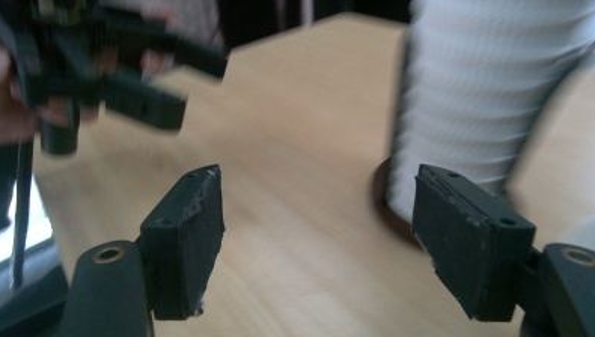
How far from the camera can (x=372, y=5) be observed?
1480 mm

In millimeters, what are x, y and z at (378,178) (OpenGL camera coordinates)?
(67, -8, -271)

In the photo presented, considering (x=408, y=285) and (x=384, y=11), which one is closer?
(x=408, y=285)

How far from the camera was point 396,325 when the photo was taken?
0.190m

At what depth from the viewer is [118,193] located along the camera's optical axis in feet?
0.953

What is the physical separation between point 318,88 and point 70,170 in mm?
296

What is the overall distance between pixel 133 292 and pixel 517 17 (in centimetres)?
16.9

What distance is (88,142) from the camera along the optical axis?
35.8cm

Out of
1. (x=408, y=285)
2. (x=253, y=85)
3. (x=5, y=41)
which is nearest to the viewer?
(x=5, y=41)

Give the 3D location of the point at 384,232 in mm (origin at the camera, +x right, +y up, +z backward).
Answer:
(64, -47, -241)

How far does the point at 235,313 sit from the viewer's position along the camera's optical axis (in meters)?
0.200

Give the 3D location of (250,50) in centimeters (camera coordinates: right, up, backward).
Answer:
(-7.8, 19.8, -54.6)

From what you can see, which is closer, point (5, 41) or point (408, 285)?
point (5, 41)

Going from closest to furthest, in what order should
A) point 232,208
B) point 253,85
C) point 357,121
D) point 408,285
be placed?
point 408,285 → point 232,208 → point 357,121 → point 253,85

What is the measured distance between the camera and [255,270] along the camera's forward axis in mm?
223

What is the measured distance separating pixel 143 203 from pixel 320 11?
1563mm

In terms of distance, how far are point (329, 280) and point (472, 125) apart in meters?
0.126

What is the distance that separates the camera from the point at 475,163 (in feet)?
0.606

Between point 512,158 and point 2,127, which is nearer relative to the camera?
point 512,158

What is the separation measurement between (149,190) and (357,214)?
7.24 inches

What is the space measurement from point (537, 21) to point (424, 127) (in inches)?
2.79

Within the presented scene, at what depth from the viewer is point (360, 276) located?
0.216m

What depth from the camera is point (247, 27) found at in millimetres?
1373
